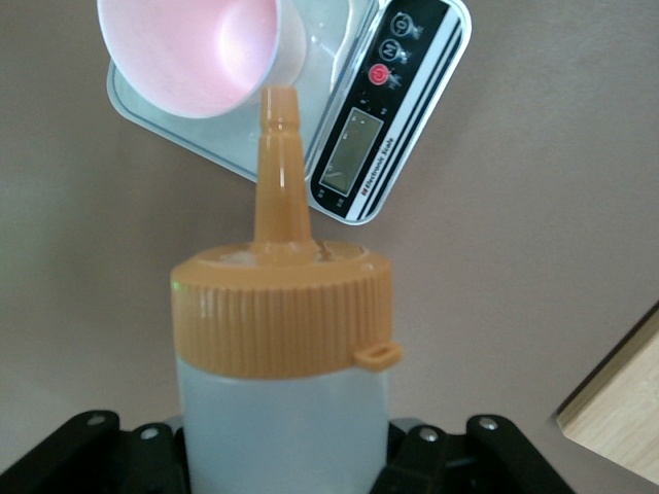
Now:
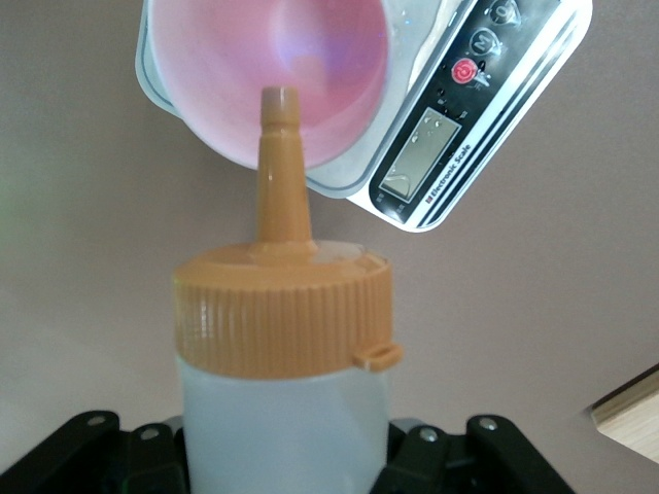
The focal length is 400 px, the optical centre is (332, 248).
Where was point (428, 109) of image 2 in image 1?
[354, 109]
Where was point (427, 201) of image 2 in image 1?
[363, 193]
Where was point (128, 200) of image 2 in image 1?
[98, 221]
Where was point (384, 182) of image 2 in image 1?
[323, 179]
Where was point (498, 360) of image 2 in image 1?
[456, 366]
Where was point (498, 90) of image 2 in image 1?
[408, 89]
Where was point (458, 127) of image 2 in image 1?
[381, 122]
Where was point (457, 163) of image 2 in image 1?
[384, 155]
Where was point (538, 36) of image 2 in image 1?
[432, 42]
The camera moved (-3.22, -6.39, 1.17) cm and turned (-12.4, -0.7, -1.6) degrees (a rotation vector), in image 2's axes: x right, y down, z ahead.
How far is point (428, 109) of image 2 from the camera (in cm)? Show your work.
Match in image 1: (354, 109)
Lens distortion: small
Corrected for the turn = (354, 109) rotated by (12.4, 0.7, 1.6) degrees = (367, 3)
Parallax in y = 3 − 109 = -106 px
Pixels from centre = 3 − 248 = -245 px
Depth = (focal length × move down − pixels from centre × move ahead) / parallax = (400 × (-6.39) − (-245) × 1.17) / (-106) = (-2556 − (-286.65)) / (-106) = -2269.35 / (-106) = 21.4 cm
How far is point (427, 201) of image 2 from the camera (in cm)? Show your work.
Match in image 1: (363, 193)
Lens distortion: small
Corrected for the turn = (363, 193) rotated by (12.4, 0.7, 1.6) degrees = (373, 102)
Parallax in y = 102 − 201 = -99 px
Pixels from centre = 102 − 248 = -146 px
Depth = (focal length × move down − pixels from centre × move ahead) / parallax = (400 × (-6.39) − (-146) × 1.17) / (-99) = (-2556 − (-170.82)) / (-99) = -2385.18 / (-99) = 24.1 cm
